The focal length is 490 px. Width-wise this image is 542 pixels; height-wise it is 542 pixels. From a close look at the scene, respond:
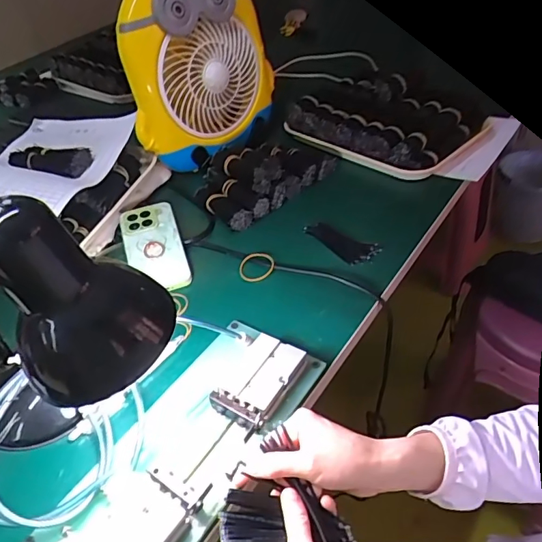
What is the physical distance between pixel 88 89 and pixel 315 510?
3.379 feet

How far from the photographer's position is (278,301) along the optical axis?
572mm

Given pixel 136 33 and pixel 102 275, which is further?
pixel 136 33

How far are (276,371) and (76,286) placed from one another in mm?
219

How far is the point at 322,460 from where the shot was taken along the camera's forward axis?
38.0 centimetres

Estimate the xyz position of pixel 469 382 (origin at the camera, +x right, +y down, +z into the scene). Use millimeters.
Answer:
(374, 210, 924)

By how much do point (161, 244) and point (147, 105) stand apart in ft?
0.739

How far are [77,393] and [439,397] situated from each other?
910 mm

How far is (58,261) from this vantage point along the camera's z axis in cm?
30.5

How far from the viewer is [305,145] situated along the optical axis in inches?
32.25

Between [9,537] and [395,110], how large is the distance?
74.9 centimetres

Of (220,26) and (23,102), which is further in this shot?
(23,102)

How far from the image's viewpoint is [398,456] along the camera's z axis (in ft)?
1.286

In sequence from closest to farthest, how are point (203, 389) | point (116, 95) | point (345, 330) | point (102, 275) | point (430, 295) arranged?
point (102, 275)
point (203, 389)
point (345, 330)
point (116, 95)
point (430, 295)

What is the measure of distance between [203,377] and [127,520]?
14.0 cm

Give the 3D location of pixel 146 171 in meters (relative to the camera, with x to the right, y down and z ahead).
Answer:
(-0.194, -0.155, 0.765)

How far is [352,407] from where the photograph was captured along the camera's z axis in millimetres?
1183

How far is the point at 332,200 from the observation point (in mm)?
728

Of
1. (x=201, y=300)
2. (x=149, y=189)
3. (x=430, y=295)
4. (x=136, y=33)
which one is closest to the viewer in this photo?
(x=201, y=300)

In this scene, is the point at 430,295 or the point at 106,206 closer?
the point at 106,206

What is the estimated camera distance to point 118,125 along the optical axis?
0.747 metres

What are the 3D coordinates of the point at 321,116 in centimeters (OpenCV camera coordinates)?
(8.4, -25.5, 81.0)

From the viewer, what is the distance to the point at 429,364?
111.8 cm
